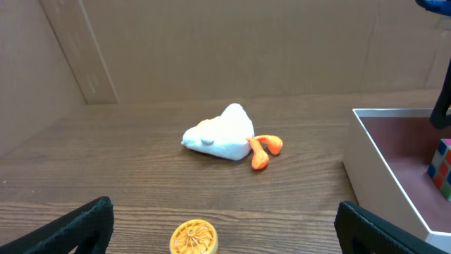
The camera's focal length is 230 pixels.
Q: For someone standing in front of the camera and facing it, is the colour-tiled puzzle cube at <439, 170> to their right or left?
A. right
B. left
A: B
Q: If we want the yellow disc and the colour-tiled puzzle cube at <439, 170> less likely to touch, which way should the yellow disc be nudged sideways in the picture, left or right?
A. right
B. left
A: B
